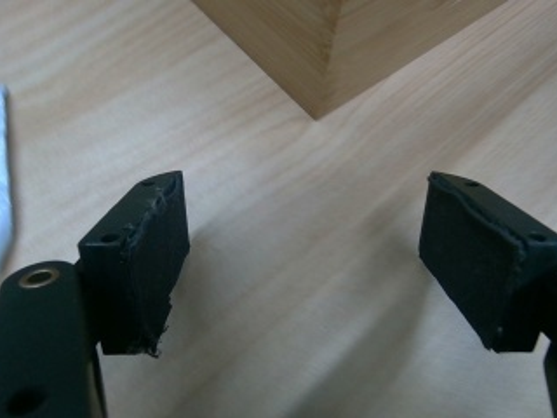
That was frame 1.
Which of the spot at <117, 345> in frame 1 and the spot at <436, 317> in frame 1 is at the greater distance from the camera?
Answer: spot at <436, 317> in frame 1
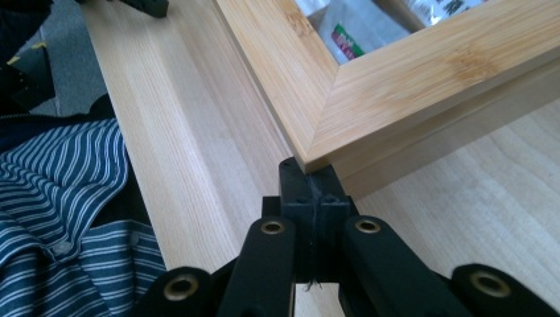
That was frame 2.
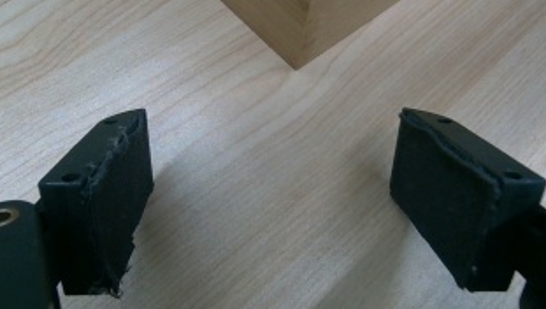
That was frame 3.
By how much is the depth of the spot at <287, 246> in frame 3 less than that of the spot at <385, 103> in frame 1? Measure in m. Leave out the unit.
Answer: 0.03
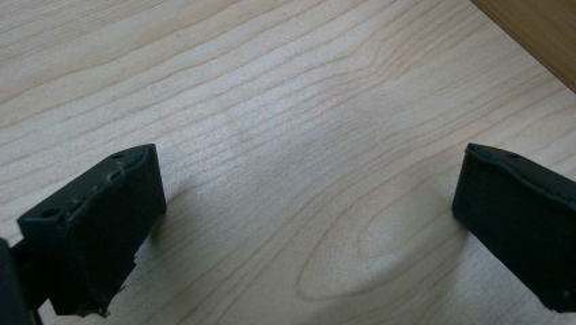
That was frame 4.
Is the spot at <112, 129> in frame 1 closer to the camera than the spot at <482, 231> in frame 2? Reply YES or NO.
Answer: YES
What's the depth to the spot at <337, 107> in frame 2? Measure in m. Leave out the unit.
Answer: 0.09
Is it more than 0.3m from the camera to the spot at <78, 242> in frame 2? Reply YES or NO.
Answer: NO
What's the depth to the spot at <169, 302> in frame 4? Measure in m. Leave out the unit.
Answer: 0.08
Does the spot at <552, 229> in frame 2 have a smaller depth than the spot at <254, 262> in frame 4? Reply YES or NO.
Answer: NO
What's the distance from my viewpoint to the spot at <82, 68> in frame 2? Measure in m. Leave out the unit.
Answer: 1.17
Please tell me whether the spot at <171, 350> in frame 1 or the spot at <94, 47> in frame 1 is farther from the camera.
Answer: spot at <94, 47> in frame 1
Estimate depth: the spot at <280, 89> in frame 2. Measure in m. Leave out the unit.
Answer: 0.09
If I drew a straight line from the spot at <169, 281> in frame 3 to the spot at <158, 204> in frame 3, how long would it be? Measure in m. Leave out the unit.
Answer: 0.02
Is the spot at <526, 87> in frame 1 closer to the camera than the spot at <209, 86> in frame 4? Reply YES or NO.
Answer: NO
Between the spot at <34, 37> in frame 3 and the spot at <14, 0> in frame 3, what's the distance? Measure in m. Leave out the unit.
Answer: 0.02
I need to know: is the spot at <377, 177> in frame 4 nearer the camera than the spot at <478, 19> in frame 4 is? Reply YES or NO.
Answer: YES
